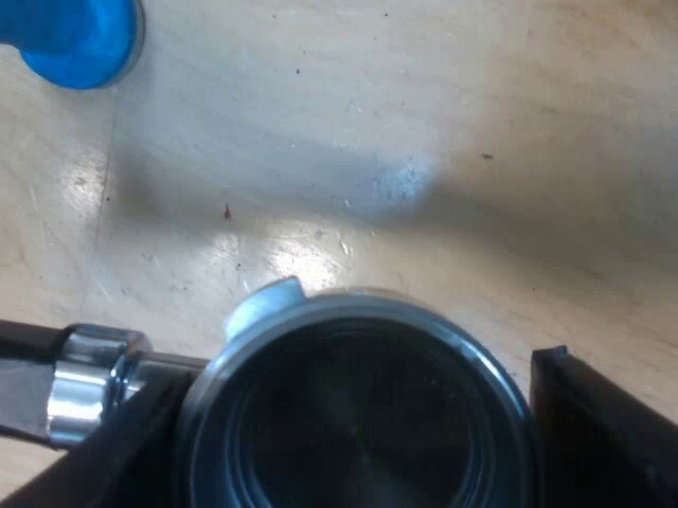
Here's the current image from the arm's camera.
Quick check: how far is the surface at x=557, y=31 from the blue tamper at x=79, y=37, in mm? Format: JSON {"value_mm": 166}
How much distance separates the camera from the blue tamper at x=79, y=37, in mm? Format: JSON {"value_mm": 231}
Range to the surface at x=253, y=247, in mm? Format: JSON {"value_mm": 257}
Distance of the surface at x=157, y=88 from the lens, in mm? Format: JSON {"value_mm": 253}
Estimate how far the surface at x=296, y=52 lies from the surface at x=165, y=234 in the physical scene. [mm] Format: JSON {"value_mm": 90}
